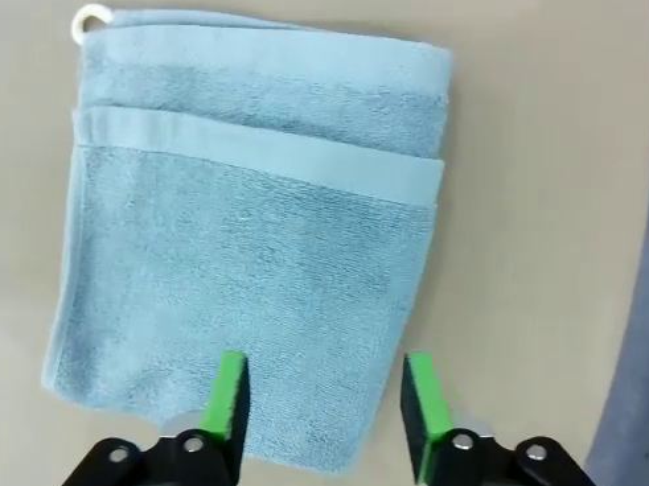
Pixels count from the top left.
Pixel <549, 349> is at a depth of twenty-two centimetres.
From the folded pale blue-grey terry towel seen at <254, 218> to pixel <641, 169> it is eighteen centimetres.
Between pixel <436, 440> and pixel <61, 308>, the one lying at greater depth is pixel <61, 308>.
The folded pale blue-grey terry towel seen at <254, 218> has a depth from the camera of twenty centimetres.
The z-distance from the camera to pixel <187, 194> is twenty centimetres.
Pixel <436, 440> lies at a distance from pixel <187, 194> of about fifteen centimetres.
